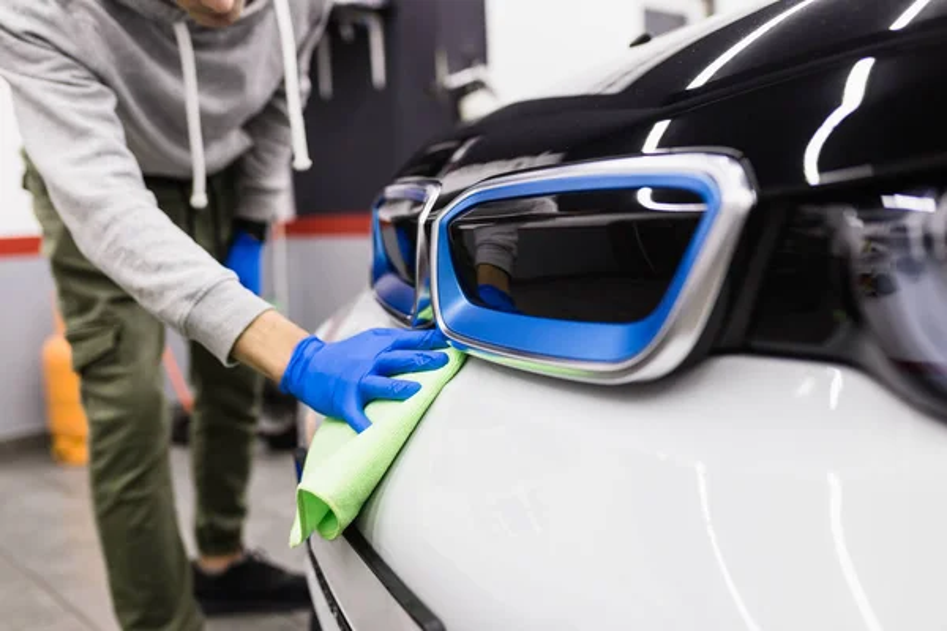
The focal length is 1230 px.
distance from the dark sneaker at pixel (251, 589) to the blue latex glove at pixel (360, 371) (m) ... 1.13
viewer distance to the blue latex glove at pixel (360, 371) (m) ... 1.28
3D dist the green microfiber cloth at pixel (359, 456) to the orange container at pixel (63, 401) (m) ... 2.85
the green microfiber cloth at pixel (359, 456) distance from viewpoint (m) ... 1.16
